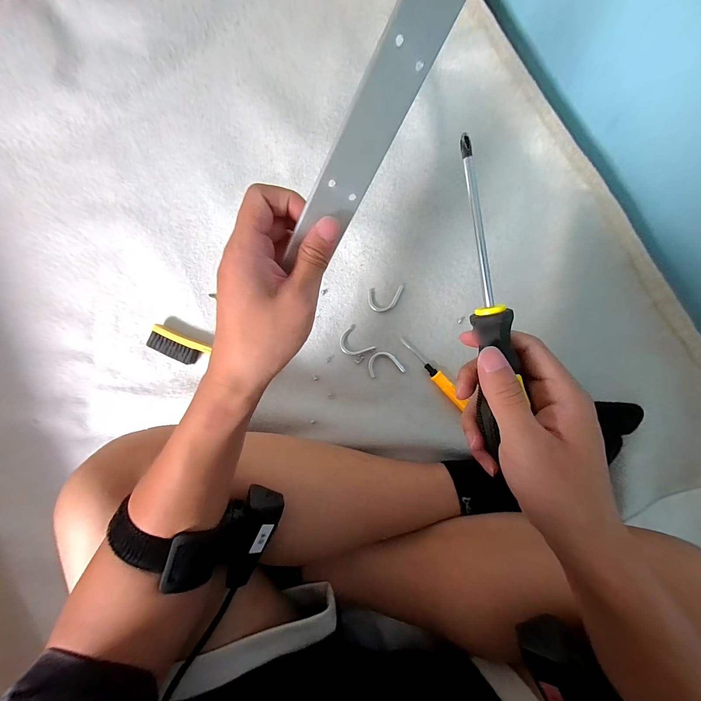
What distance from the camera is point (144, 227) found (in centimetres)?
40.5

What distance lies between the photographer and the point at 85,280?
0.417 meters

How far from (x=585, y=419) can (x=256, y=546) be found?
0.246 m

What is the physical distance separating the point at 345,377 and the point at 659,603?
0.970 feet

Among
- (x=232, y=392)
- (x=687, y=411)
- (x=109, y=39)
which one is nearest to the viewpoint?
(x=232, y=392)

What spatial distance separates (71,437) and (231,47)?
1.906 feet

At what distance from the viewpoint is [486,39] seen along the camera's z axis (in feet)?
1.138

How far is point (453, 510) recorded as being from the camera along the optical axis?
12.43 inches

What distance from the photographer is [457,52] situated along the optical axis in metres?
0.356

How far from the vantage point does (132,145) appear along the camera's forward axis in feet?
1.403

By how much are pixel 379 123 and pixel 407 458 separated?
313 millimetres

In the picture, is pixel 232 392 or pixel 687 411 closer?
pixel 232 392

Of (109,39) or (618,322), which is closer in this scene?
(618,322)

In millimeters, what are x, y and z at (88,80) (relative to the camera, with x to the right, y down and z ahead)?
(-369, -380, 417)

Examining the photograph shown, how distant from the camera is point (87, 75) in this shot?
416 millimetres

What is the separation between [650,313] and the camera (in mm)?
324

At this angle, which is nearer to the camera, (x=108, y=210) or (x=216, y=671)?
(x=216, y=671)

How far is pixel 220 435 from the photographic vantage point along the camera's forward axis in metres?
0.189

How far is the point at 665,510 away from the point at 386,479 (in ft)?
1.005

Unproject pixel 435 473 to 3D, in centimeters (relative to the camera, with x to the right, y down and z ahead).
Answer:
(9.5, 13.7, 33.1)

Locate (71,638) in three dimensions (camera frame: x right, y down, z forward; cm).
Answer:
(-17.0, 17.6, 18.1)

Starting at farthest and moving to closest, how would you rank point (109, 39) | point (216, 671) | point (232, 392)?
point (109, 39), point (216, 671), point (232, 392)

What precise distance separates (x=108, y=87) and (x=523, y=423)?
653 mm
